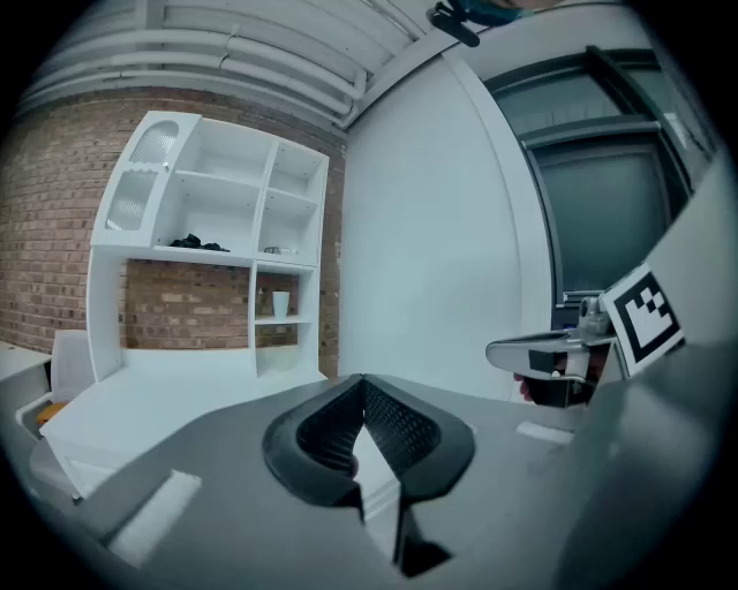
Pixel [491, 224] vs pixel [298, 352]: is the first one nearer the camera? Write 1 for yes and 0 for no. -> 1
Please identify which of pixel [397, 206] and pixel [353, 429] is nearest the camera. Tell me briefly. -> Pretty sure it's pixel [353, 429].
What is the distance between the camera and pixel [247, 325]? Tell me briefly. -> 86.7 cm, roughly.
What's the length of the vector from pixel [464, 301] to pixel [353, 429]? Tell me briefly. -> Approximately 68.1 cm.
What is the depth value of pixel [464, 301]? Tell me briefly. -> I'd say 64.6 cm.
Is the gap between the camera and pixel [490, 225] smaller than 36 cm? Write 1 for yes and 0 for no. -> 0
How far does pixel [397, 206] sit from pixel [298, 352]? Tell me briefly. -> Approximately 100.0 cm.
